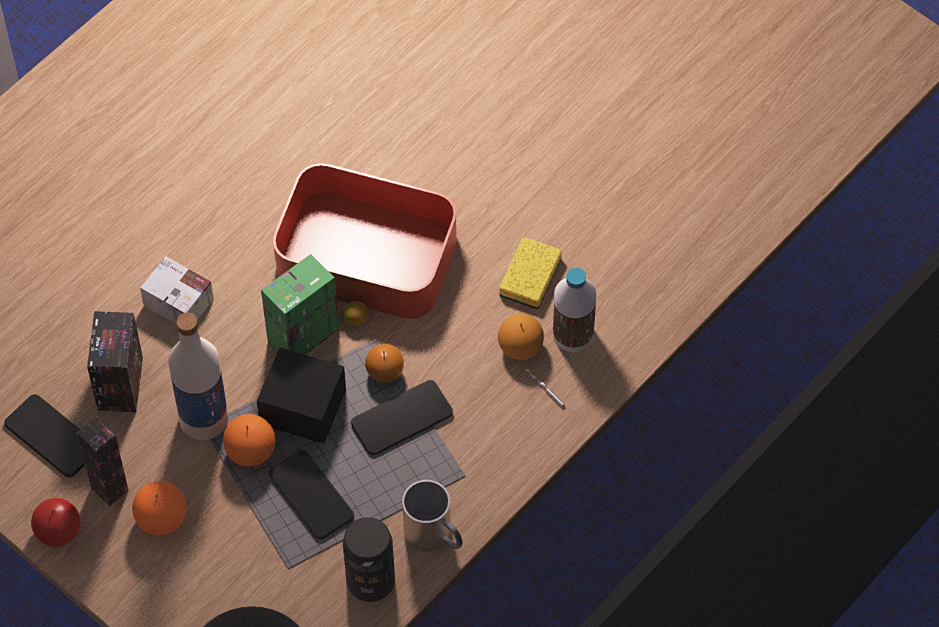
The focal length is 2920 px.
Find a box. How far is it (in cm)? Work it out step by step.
Location: (176, 291)
Opposite edges: (149, 277), (204, 309)
Apparent span = sqrt((204 - 149)**2 + (309 - 277)**2) = 64 px
Physical span ~ 10.0 cm
Depth = focal length * physical span / apparent span = 2920 * 10.0 / 64 = 456.2 cm
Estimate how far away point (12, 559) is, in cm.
524.6
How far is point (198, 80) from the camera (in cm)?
486.1
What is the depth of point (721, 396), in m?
5.405
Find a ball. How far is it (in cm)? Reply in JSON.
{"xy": [356, 313], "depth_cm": 459.2}
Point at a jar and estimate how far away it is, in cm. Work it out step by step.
Location: (369, 559)
Opposite edges: (344, 561), (393, 558)
Apparent span = sqrt((393 - 344)**2 + (561 - 558)**2) = 49 px
Physical span ~ 7.2 cm
Depth = focal length * physical span / apparent span = 2920 * 7.2 / 49 = 429.1 cm
